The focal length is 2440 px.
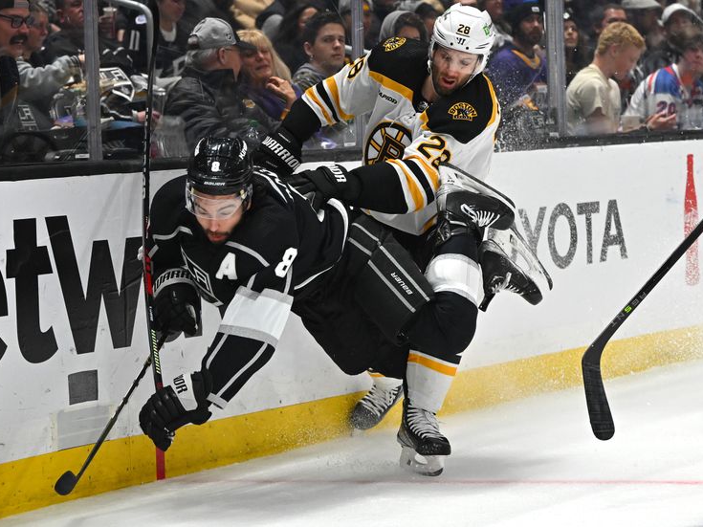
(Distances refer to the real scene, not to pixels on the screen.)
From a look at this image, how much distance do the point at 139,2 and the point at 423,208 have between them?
3.51 feet

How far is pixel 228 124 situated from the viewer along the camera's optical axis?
26.6ft

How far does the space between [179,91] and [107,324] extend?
3.43 feet

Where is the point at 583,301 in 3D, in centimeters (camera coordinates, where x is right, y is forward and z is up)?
(98, 1030, -16)

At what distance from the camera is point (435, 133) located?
718 centimetres

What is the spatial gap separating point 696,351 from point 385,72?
12.7 ft

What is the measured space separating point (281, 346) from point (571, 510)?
2.01 m

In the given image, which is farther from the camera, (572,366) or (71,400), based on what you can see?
(572,366)

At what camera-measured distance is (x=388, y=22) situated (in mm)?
9047

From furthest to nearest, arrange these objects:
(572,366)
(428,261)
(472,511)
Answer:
(572,366) → (428,261) → (472,511)

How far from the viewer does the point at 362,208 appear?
7.59 meters

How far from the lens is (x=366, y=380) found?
8.72 m

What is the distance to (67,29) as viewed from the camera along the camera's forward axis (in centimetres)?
701

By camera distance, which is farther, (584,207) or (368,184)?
(584,207)

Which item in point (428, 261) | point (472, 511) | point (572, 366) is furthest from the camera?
point (572, 366)

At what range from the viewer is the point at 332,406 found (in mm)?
8469

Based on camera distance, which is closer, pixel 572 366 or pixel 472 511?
pixel 472 511

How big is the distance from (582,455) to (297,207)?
166 centimetres

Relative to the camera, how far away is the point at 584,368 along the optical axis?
24.7ft

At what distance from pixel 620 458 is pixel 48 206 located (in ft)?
6.43

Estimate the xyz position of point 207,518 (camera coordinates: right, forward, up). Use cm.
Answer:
(-38, 647, -68)

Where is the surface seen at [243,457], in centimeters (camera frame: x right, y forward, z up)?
(-35, 788, -63)

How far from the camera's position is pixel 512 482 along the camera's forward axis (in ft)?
23.1
